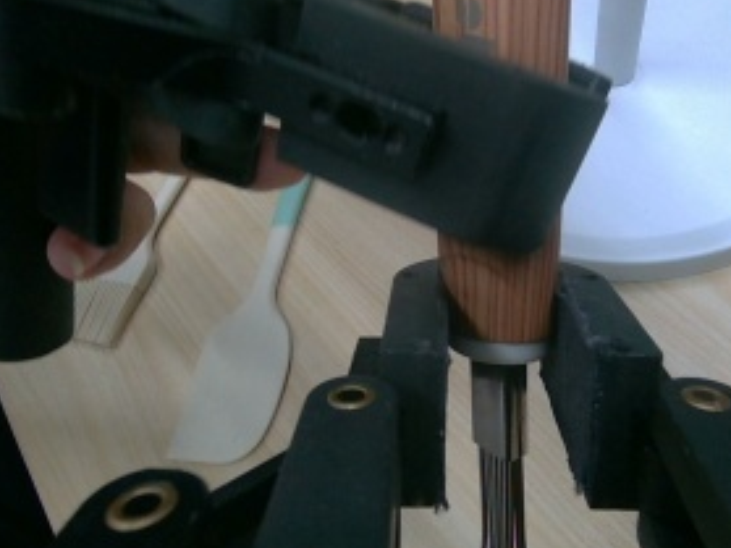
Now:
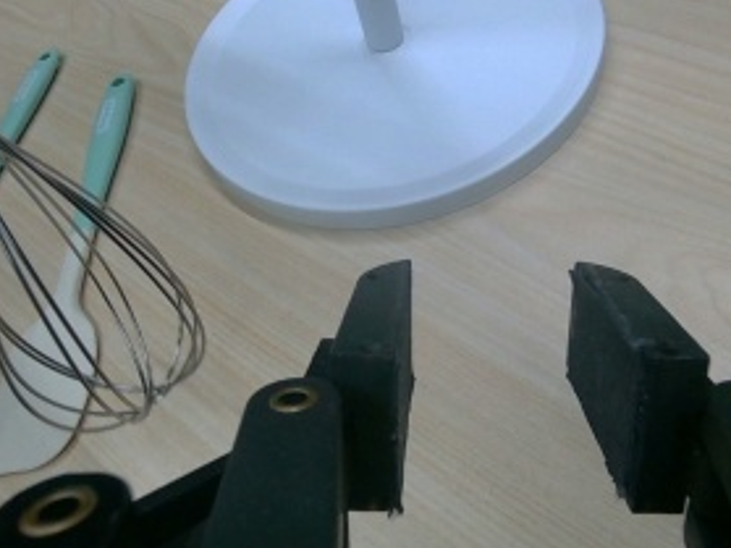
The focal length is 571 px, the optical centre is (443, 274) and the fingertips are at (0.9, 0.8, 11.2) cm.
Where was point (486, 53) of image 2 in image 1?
[730, 106]
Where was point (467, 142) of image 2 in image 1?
[704, 205]
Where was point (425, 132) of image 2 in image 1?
[657, 185]
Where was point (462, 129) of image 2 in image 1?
[699, 189]
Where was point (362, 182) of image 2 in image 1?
[585, 228]
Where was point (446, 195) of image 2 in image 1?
[675, 260]
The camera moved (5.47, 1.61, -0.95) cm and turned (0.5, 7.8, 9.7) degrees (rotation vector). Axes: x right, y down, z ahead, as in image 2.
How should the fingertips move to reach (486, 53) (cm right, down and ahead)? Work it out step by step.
Match in image 1: (730, 106)
Lens distortion: small
Without the rotation = (730, 106) rotated by (-0.5, -7.8, -9.7) degrees = (609, 83)
Disparity in x = 609 - 486 = 123 px
Pixels from centre = 609 - 443 = 166 px
Depth = (focal length * move right - pixels from centre * move ahead) / disparity = (571 * 5.47 - 166 * (-0.95)) / 123 = (3123.37 - (-157.7)) / 123 = 3281.07 / 123 = 26.7 cm
Right of the camera = (x - centre x) * depth / focal length = (486 - 443) * 26.7 / 571 = 2.0 cm
Down from the camera = (y - centre y) * depth / focal length = (53 - 274) * 26.7 / 571 = -10.3 cm
From the fingertips = (right, down, depth) - fingertips = (2.0, -10.3, 26.7) - (0.9, 0.8, 11.2) = (1.1, -11.1, 15.5) cm
Would closing now pinch that exact spot? no
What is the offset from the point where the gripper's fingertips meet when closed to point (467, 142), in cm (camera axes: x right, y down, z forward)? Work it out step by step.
Match in image 1: (704, 205)
Lens distortion: small
Without the rotation = (704, 205) rotated by (-0.5, -7.8, -9.7) degrees = (601, 179)
Disparity in x = 601 - 467 = 134 px
Pixels from centre = 601 - 443 = 158 px
Depth = (focal length * move right - pixels from centre * move ahead) / disparity = (571 * 5.47 - 158 * (-0.95)) / 134 = (3123.37 - (-150.1)) / 134 = 3273.47 / 134 = 24.4 cm
Right of the camera = (x - centre x) * depth / focal length = (467 - 443) * 24.4 / 571 = 1.0 cm
Down from the camera = (y - centre y) * depth / focal length = (142 - 274) * 24.4 / 571 = -5.6 cm
From the fingertips = (right, down, depth) - fingertips = (1.0, -5.6, 24.4) - (0.9, 0.8, 11.2) = (0.1, -6.4, 13.2) cm
Would closing now pinch that exact spot? no
